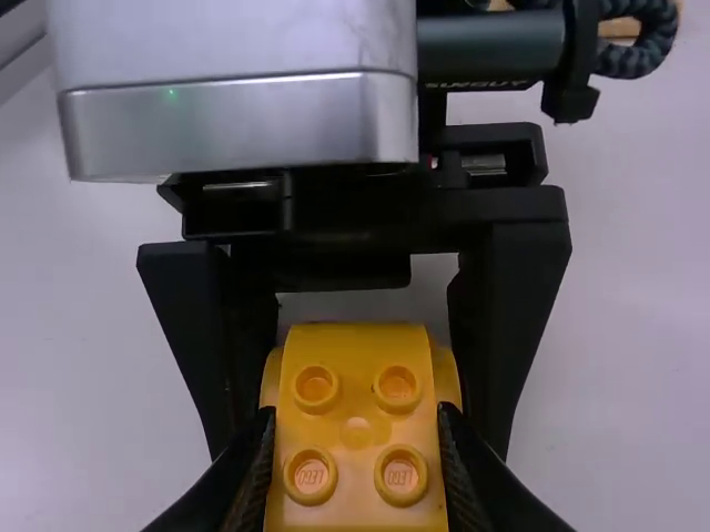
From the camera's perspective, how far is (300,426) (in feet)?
0.275

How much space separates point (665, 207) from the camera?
0.653 feet

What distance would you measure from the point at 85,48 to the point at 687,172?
25.4 centimetres

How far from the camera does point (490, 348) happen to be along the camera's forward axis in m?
0.103

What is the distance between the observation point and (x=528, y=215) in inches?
3.95

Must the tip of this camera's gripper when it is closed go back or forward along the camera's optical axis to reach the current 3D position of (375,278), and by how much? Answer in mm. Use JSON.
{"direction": "forward", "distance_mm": 50}

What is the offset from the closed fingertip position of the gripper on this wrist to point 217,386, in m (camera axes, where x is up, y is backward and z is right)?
(0.006, -0.013, -0.035)

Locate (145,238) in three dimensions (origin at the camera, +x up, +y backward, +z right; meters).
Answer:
(0.015, -0.204, -0.099)

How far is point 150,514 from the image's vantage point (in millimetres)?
128

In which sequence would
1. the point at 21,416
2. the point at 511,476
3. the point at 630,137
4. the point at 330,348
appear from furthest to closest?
the point at 630,137
the point at 21,416
the point at 330,348
the point at 511,476

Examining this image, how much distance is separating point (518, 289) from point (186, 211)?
0.087m

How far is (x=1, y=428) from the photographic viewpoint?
14.8cm

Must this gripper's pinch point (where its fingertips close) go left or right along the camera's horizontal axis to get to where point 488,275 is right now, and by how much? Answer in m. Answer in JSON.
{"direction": "right", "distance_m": 0.030}

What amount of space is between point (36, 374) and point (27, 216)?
101 mm

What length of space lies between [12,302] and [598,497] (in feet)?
0.757

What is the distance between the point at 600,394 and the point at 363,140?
0.129 meters

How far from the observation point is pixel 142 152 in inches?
2.64

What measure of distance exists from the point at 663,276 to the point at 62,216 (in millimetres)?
278

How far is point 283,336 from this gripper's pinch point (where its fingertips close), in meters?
0.078

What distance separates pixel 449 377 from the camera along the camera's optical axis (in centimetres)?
10.2

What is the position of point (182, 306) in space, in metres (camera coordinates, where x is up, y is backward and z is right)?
(-0.009, -0.106, -0.043)

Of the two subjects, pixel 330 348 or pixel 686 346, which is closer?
pixel 330 348

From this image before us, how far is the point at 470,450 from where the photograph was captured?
7.2cm

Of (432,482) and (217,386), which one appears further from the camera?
(217,386)

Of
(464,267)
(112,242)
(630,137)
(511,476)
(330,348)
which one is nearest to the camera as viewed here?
(511,476)

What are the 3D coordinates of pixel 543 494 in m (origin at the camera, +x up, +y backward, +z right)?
(-0.066, -0.126, 0.055)
